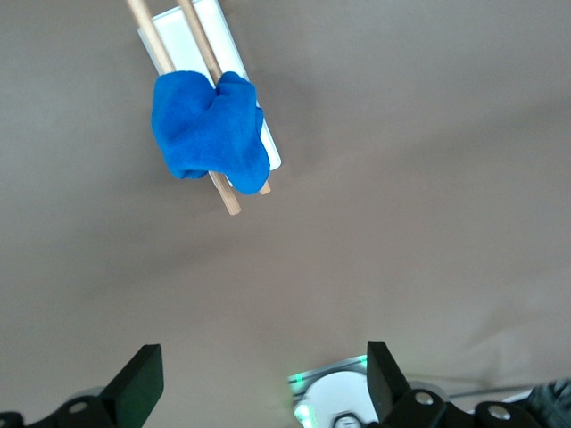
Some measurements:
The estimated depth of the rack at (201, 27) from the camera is 0.355 m.
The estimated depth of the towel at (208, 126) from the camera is 0.301 m.
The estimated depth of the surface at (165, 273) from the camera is 0.569 m.
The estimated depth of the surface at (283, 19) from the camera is 0.454 m.
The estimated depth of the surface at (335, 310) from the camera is 0.635 m.
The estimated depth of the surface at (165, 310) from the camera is 0.594 m.
